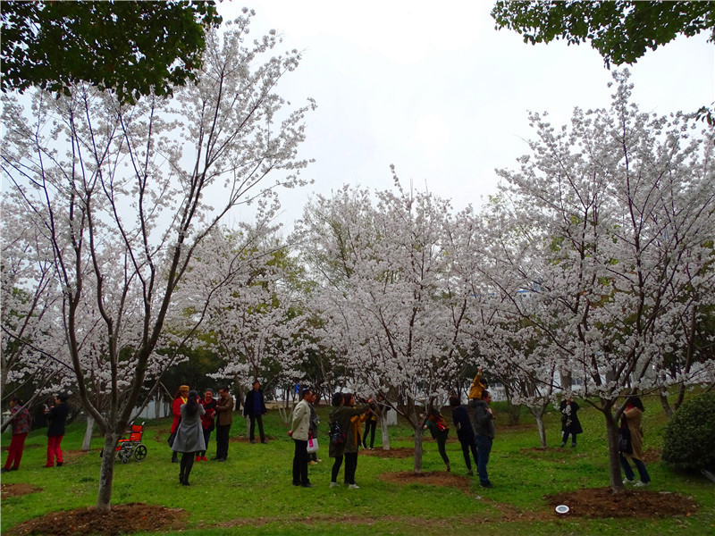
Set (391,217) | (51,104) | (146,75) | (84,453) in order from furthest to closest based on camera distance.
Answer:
(84,453) > (391,217) > (51,104) > (146,75)

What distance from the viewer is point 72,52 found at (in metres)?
4.46

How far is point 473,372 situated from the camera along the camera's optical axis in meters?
21.3

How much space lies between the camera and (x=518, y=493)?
7.03m

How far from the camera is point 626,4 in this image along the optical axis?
5867 mm

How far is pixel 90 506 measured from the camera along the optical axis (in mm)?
5906

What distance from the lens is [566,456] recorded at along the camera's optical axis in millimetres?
10703

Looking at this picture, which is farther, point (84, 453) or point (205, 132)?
point (84, 453)

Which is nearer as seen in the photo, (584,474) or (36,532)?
(36,532)

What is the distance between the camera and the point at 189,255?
19.1 ft

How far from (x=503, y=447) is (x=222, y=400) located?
701 centimetres

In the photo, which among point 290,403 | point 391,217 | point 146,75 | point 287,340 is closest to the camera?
point 146,75

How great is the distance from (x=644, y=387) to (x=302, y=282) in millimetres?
17557

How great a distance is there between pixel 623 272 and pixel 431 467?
4723 mm

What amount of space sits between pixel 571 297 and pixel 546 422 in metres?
14.3

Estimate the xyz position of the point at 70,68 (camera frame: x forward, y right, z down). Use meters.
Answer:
(4.49, -2.56, -1.78)

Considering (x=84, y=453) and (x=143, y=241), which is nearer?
(x=143, y=241)

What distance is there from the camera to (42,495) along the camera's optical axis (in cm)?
690

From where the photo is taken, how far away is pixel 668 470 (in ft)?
25.9

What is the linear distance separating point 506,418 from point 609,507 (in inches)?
620

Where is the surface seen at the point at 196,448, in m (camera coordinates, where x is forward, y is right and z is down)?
(7.49, -2.39, 2.69)

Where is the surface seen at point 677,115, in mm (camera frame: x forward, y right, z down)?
(6250, 3958, -1888)

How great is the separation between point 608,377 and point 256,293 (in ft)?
31.0
